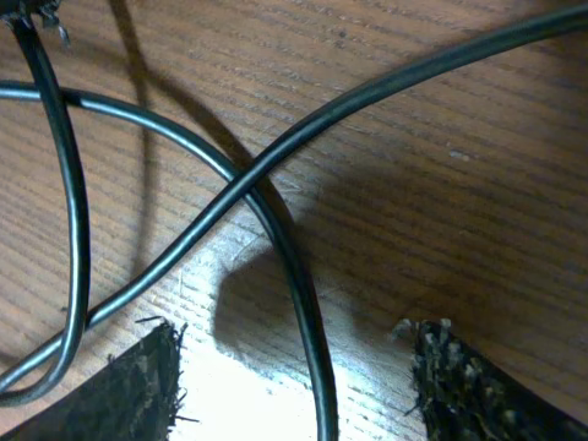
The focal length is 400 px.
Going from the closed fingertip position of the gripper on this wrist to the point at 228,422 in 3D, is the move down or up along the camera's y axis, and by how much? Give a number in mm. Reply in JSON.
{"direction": "down", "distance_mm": 24}

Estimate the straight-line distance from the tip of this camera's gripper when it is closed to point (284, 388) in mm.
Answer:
17

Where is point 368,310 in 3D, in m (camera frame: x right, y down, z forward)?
(0.019, 0.023, 0.100)

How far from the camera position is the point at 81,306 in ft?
0.330

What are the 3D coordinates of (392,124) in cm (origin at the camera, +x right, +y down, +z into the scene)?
(2.3, -2.3, 9.3)

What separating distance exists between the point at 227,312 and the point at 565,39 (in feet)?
0.335

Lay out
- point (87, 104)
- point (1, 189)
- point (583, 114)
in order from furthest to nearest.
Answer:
point (1, 189) → point (87, 104) → point (583, 114)

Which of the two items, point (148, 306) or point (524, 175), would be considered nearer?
point (524, 175)

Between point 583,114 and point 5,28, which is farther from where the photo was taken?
point 5,28

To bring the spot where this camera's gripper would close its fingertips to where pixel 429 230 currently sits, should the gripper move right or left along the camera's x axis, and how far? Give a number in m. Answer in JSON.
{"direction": "right", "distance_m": 0.033}

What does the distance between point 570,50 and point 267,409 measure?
0.113 metres

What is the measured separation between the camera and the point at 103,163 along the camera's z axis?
114mm

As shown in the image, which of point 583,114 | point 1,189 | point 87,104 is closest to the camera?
point 583,114

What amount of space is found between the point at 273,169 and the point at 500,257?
0.058 meters

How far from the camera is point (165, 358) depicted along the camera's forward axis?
98 mm

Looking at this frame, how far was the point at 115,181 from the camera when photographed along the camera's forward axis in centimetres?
11.4

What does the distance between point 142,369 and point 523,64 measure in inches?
4.14

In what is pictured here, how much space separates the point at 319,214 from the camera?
100 mm

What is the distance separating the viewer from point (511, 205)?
0.089m

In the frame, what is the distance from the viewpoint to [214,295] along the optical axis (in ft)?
0.362

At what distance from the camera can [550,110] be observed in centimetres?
8.5

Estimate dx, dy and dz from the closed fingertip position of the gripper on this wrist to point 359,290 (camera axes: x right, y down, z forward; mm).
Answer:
(17, -17, 5)

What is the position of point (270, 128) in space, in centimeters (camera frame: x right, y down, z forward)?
(-0.6, -2.3, 10.1)

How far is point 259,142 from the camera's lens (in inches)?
4.01

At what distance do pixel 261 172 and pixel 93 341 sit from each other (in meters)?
0.078
